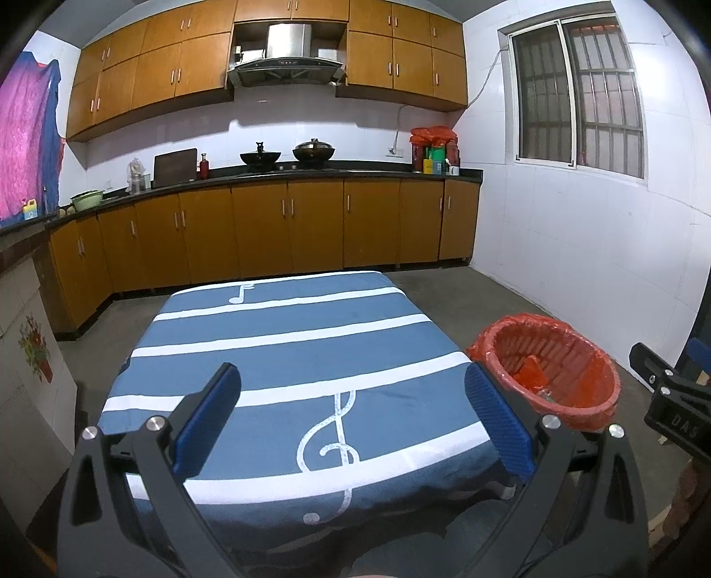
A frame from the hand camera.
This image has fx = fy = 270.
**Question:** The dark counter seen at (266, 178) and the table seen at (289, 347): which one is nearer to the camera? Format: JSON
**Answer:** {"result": "table"}

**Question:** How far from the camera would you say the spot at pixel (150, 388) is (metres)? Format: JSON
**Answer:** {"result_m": 0.29}

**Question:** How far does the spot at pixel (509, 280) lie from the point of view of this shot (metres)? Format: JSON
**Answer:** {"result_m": 1.86}

